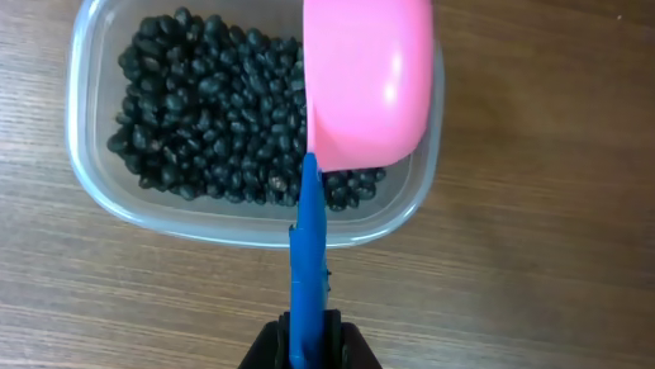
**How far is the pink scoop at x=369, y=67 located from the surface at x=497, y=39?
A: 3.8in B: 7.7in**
B

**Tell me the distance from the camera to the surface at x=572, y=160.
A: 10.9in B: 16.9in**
A

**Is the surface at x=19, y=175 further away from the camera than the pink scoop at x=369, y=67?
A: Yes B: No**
A

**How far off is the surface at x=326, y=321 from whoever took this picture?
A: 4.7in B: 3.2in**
B

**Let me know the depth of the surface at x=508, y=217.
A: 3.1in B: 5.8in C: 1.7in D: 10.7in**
D

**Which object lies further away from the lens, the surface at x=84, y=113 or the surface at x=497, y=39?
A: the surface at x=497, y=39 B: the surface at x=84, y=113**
A

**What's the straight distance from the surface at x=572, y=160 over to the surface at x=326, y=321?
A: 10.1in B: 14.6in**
A

